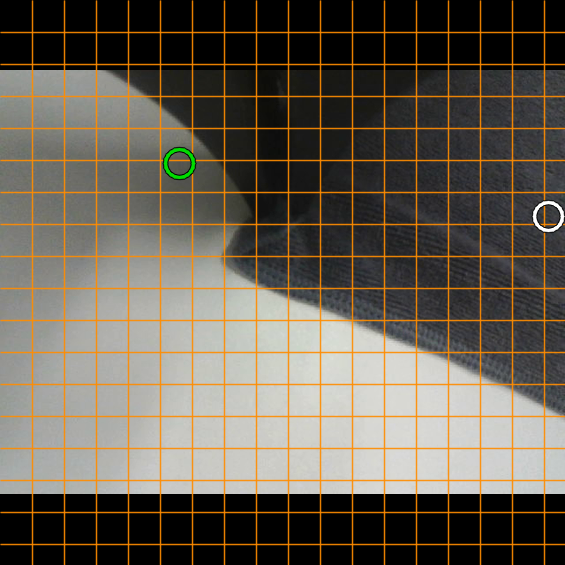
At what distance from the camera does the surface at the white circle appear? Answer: 0.154 m
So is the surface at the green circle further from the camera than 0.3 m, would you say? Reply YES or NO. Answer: NO
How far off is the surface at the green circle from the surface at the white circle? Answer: 0.125 m
